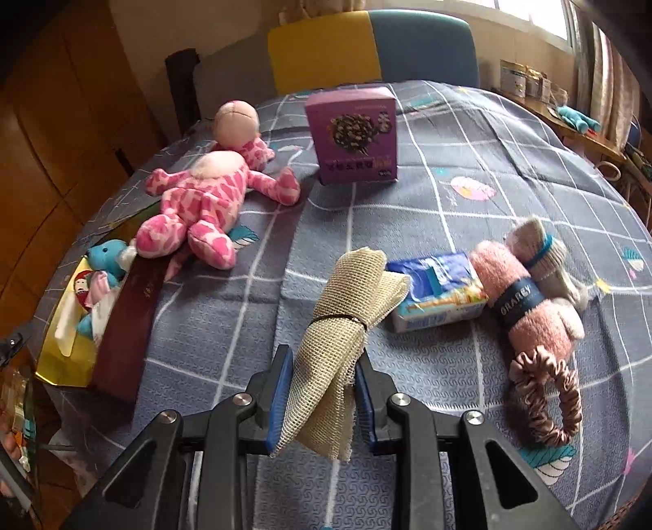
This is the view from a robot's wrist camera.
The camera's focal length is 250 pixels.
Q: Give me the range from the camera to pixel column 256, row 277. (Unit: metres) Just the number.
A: 0.24
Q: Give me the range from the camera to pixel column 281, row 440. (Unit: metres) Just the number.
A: 0.08
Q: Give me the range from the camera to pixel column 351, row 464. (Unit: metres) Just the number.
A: 0.13
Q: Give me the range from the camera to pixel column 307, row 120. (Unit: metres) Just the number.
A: 0.24
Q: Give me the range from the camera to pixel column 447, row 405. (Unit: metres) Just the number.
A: 0.14
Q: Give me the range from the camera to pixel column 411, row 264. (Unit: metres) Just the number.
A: 0.18
